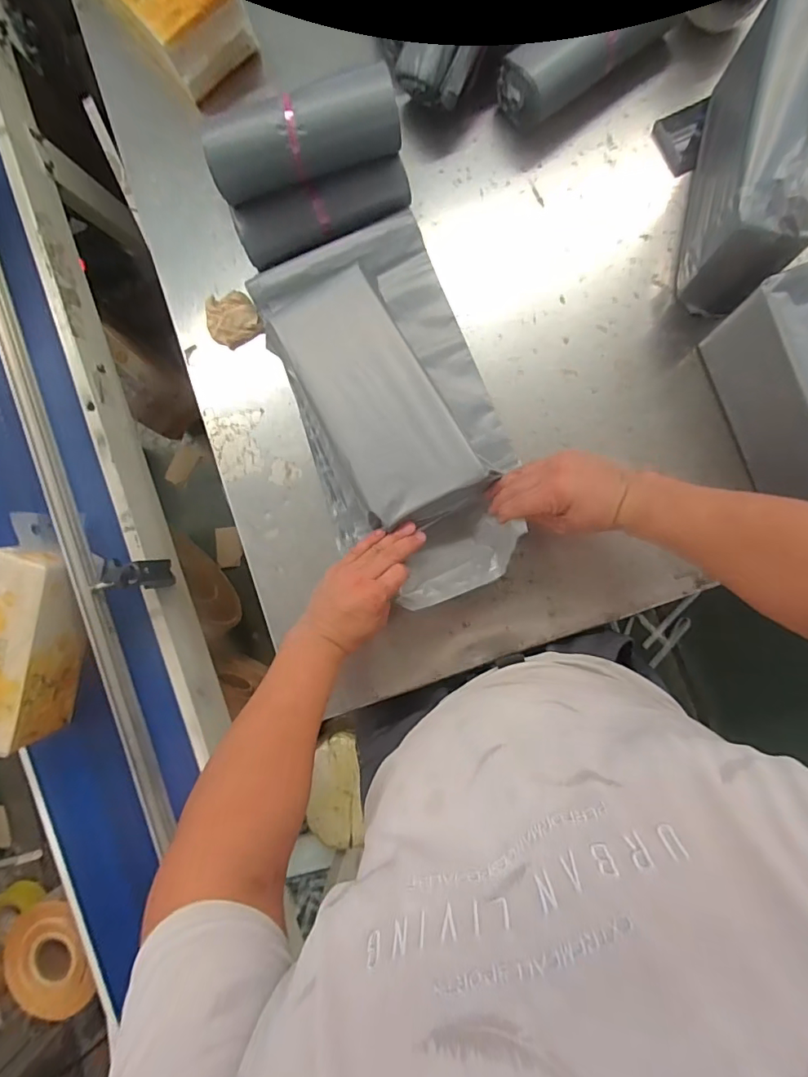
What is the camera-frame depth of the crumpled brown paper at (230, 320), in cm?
70.4
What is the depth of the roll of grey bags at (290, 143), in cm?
59.6
